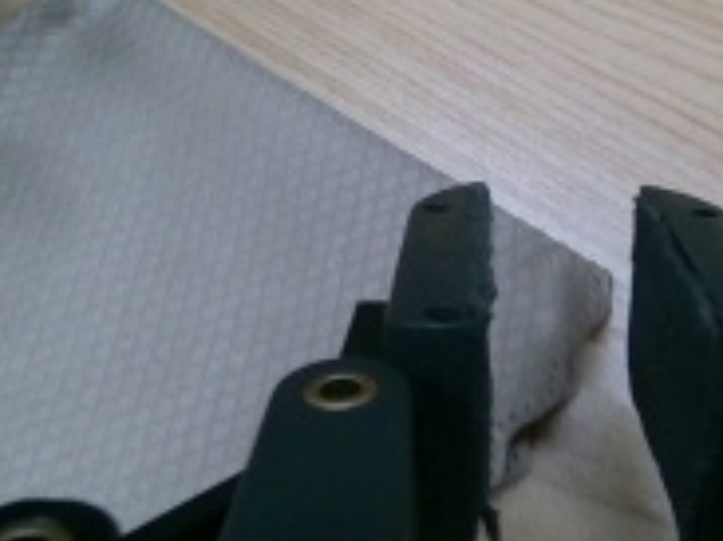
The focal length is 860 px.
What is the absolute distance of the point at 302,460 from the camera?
0.064 metres

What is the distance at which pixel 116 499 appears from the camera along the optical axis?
0.427 ft

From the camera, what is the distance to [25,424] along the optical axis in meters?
0.139

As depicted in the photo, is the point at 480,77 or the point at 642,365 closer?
the point at 642,365

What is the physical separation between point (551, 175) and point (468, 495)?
0.079m

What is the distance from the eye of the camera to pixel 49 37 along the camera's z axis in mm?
178

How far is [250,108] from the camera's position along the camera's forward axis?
0.160 m

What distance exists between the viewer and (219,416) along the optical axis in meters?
0.133

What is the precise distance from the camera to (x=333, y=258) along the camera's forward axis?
0.465 feet

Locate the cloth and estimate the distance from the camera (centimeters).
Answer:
(53, 250), 15.3 centimeters

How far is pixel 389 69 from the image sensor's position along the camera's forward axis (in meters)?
0.158

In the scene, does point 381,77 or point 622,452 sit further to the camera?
point 381,77

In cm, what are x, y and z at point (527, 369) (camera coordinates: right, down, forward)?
(2.3, 1.3, 11.4)

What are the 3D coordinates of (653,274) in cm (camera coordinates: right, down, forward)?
(3.1, 0.0, 8.7)

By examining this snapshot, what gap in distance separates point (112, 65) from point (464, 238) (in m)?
0.109

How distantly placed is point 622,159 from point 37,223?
0.330 feet

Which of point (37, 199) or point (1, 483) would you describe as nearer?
point (1, 483)

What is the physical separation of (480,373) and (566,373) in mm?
43
